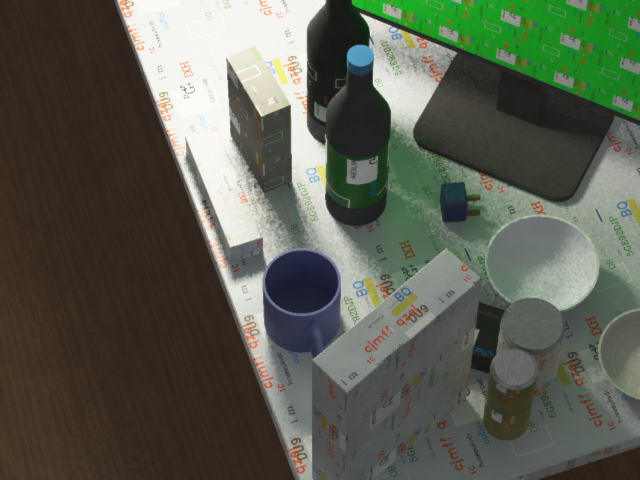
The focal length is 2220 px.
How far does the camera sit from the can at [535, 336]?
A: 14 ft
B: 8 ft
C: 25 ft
B
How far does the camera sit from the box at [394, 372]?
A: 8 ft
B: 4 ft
A
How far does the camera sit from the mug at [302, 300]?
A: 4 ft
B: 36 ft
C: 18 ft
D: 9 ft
D
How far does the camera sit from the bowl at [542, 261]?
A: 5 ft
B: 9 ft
B
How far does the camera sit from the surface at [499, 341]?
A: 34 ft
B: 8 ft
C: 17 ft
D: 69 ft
B
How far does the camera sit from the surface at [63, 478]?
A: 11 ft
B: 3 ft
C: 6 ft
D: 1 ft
A
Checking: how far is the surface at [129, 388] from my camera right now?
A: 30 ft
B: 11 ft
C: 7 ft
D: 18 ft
B
